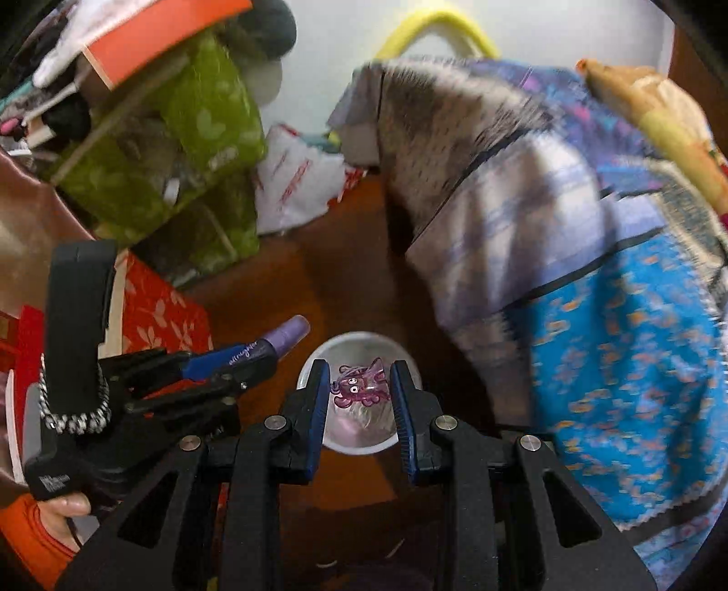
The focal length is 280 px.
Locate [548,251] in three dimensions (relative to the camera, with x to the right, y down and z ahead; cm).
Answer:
(13.9, -3.7, 16.7)

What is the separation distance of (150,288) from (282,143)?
19.43 inches

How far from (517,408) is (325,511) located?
0.496 m

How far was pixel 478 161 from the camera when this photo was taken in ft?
0.616

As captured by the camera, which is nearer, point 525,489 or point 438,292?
point 525,489

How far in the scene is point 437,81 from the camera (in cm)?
20.8

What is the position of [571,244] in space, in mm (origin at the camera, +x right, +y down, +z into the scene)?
(155, -41, 156)

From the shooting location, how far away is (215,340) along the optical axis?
0.689 m

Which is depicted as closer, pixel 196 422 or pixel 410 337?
pixel 196 422

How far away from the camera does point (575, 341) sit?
0.160 m

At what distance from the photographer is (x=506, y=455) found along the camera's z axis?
6.4cm

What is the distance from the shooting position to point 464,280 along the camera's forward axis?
23.8 cm

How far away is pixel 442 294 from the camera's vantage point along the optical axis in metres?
0.268

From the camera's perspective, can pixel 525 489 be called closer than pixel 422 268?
Yes

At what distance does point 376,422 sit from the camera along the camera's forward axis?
0.523m

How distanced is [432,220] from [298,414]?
0.222 metres

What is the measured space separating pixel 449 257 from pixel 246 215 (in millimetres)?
647
